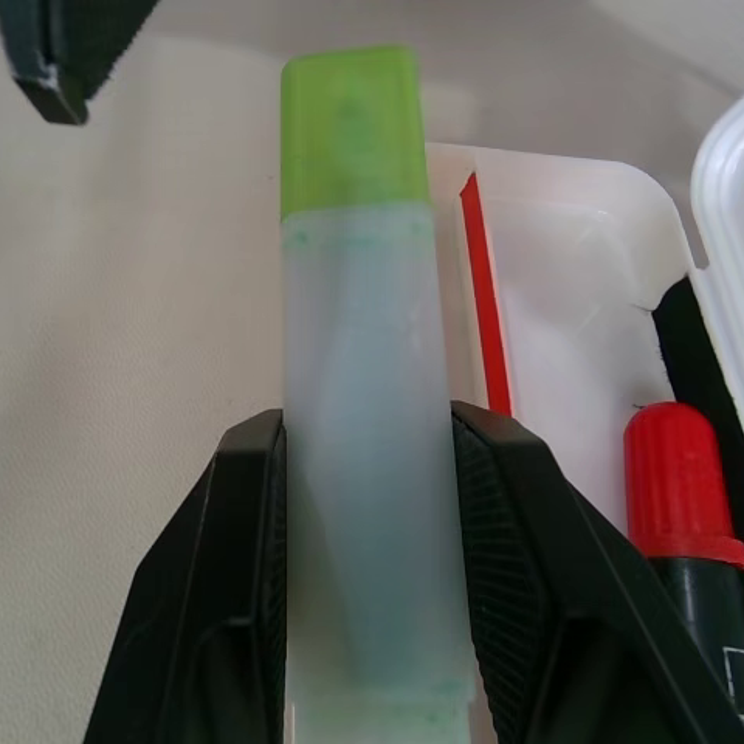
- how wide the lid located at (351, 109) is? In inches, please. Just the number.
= 0.9
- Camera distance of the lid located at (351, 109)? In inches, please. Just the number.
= 3.9
